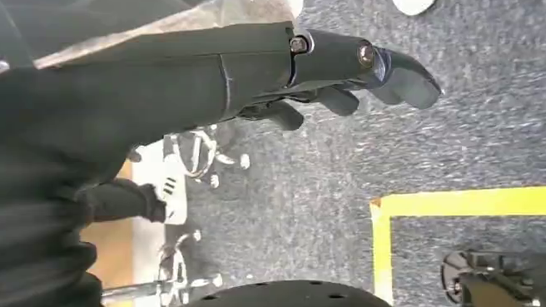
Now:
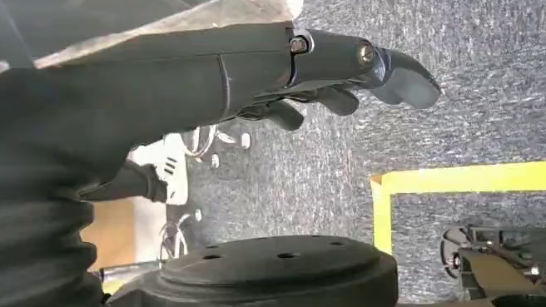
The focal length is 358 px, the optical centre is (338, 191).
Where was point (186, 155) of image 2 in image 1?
[186, 175]
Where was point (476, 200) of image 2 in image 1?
[476, 224]
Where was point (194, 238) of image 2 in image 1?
[192, 258]
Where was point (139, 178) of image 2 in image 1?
[138, 198]
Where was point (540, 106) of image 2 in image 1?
[537, 132]
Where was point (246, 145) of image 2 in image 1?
[246, 165]
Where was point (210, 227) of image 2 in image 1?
[208, 247]
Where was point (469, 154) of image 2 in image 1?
[468, 178]
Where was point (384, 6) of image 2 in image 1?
[381, 31]
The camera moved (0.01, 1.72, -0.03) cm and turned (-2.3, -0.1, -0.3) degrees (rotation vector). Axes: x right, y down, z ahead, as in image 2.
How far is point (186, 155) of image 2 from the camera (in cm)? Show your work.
Same point in image 1: (186, 175)
Lens distortion: small
Corrected for the turn = (186, 175) rotated by (2.3, 0.1, 0.3) degrees = (186, 160)
Shift in y = 160 - 155 = 5 px, too small to triangulate
Estimated depth ≈ 130.1 cm
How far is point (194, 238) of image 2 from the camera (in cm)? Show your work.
Same point in image 1: (192, 258)
Lens distortion: small
Corrected for the turn = (192, 258) rotated by (2.3, 0.1, 0.3) degrees = (193, 242)
Shift in y = 242 - 238 = 4 px, too small to triangulate
Estimated depth ≈ 124.6 cm
